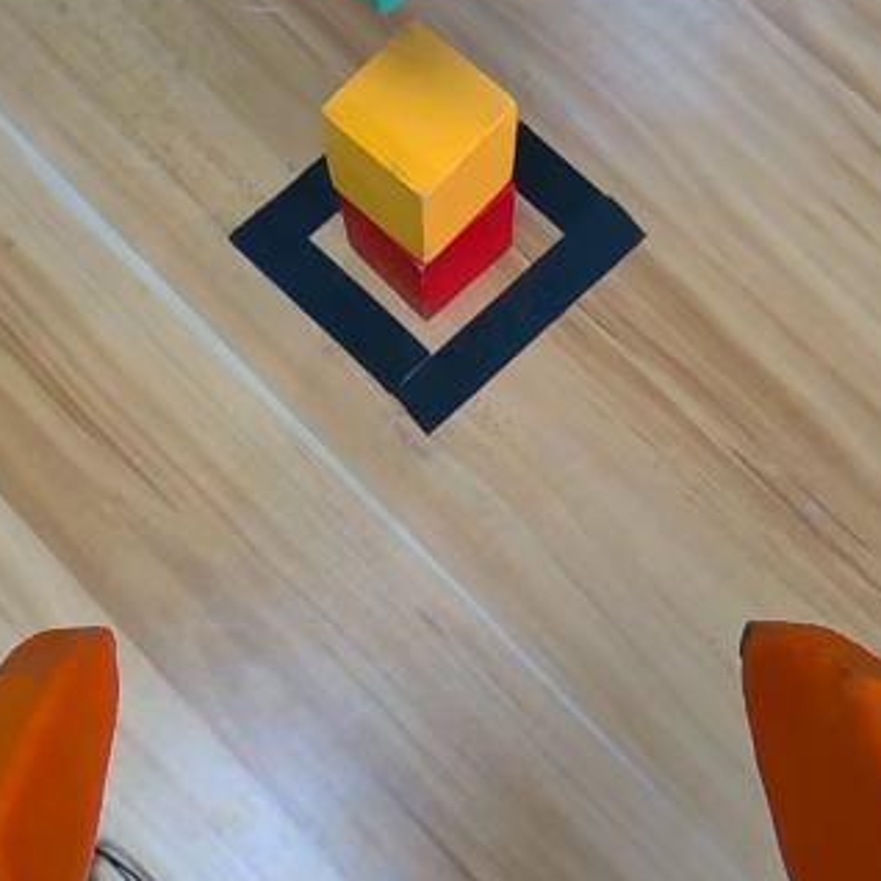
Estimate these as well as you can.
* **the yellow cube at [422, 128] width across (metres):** 0.05
